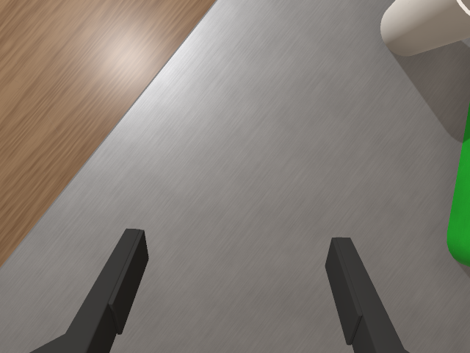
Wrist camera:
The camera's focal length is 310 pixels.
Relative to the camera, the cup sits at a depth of 26.9 cm.
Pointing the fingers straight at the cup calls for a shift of 15.5 cm right and 5.0 cm up.
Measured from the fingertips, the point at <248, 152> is 21.5 cm away.
